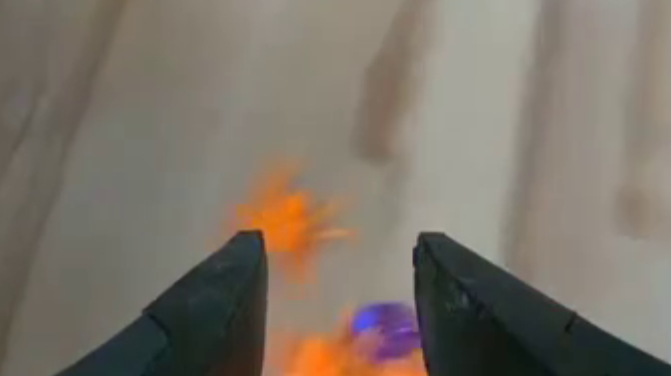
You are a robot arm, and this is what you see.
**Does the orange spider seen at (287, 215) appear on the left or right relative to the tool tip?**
Left

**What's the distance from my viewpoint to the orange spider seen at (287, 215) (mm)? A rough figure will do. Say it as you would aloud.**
One hundred seventy millimetres

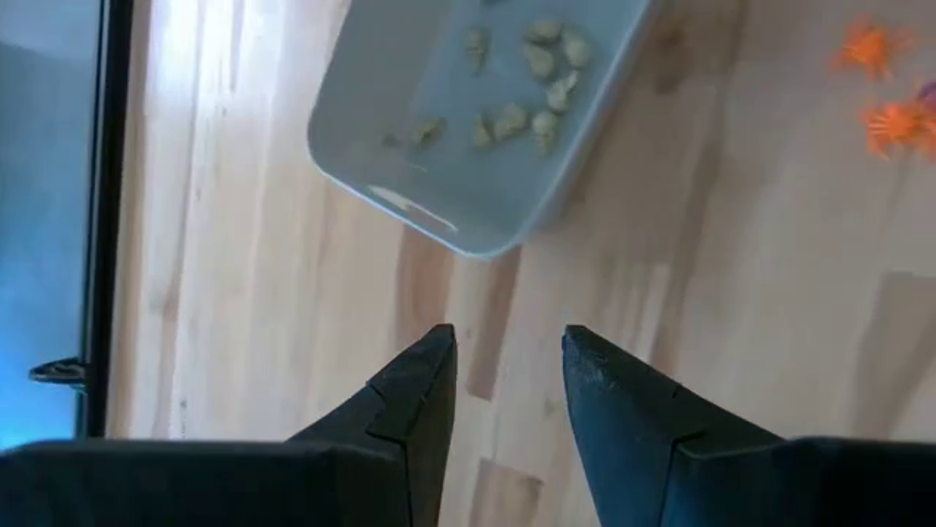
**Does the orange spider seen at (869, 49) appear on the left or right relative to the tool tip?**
Right

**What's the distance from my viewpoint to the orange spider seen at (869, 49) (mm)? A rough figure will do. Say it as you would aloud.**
Two hundred twenty-five millimetres

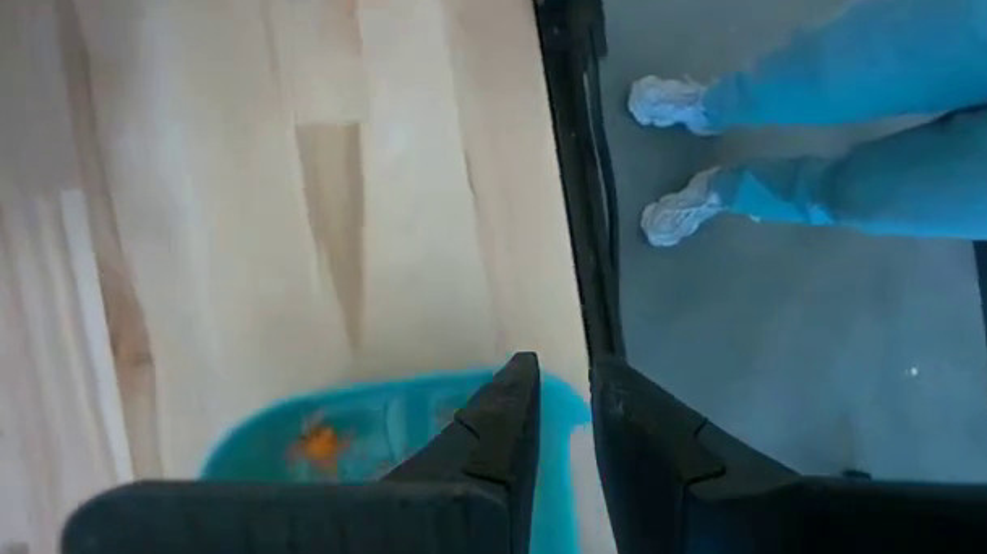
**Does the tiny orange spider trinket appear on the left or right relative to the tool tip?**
Left

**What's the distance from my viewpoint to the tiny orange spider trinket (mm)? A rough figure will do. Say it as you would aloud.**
Two hundred fifty-two millimetres

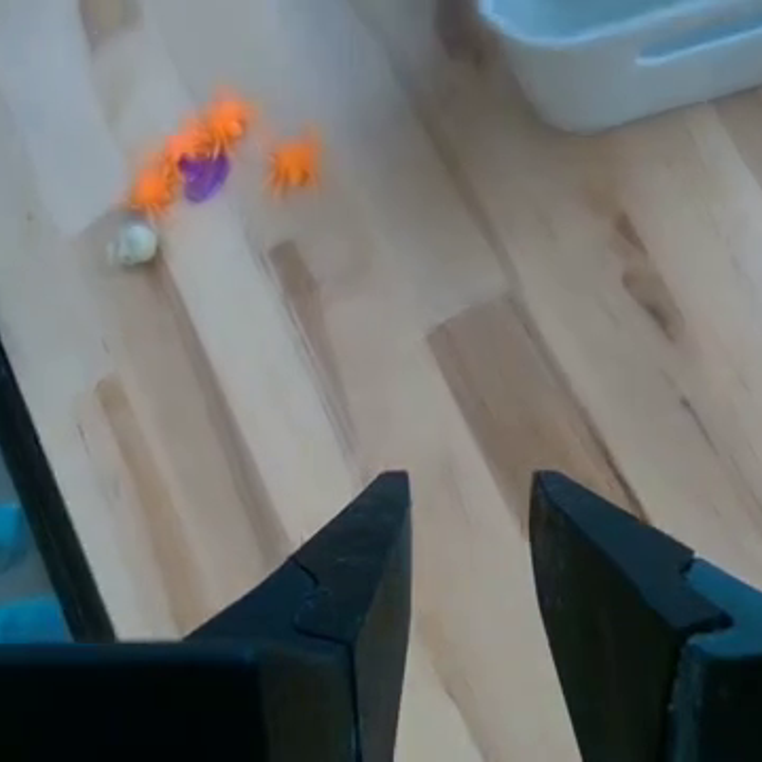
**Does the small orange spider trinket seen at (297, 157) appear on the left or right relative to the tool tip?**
Left

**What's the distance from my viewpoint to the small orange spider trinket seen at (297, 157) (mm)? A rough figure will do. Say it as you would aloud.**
Two hundred eighty-eight millimetres

